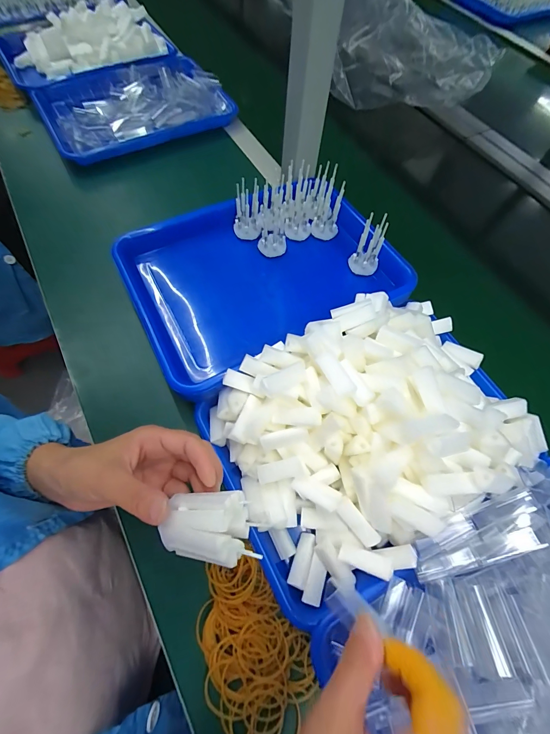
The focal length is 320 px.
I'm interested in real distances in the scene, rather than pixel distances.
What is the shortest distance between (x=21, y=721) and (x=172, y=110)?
78.7 cm

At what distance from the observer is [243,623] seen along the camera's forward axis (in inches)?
11.09

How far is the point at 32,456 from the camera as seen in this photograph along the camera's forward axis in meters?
0.269

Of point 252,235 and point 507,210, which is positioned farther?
point 507,210

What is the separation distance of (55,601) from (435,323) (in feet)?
1.514

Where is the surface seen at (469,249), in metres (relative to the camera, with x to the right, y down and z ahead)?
(0.798, -0.481, 1.304)

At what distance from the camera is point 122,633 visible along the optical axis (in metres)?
0.312

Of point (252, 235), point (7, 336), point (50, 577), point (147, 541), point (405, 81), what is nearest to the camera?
point (50, 577)

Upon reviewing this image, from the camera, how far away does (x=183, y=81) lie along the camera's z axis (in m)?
0.634

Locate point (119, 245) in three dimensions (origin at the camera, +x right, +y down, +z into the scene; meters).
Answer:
(-0.204, -0.159, 0.416)

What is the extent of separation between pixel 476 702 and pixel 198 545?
24.7cm

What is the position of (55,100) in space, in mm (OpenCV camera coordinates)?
(-434, -526, 627)

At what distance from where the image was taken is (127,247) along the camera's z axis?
42.2 centimetres

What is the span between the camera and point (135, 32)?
731 millimetres

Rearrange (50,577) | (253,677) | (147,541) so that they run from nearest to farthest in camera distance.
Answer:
(50,577)
(253,677)
(147,541)

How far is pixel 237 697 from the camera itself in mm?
272

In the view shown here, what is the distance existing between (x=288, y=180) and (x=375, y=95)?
0.485 meters

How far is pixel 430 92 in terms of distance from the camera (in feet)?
2.282

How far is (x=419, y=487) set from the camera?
0.286m

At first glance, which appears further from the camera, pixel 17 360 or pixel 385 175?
pixel 17 360

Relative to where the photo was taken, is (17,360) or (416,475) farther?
(17,360)

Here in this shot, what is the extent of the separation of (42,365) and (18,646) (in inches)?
46.82

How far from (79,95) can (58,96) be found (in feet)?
0.200
